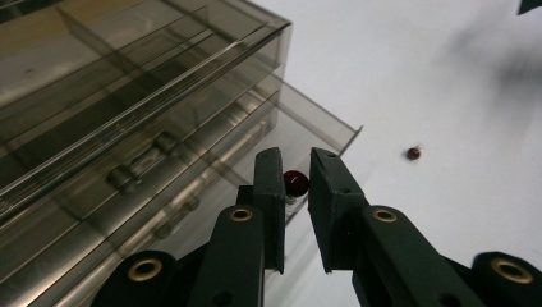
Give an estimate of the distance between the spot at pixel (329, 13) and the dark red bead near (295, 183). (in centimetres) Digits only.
34.7
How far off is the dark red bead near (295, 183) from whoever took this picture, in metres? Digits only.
0.095
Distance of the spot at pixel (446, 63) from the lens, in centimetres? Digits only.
33.4
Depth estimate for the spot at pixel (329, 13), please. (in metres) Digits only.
0.371
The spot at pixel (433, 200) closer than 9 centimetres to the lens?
no
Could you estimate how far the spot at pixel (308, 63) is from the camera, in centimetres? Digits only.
31.0
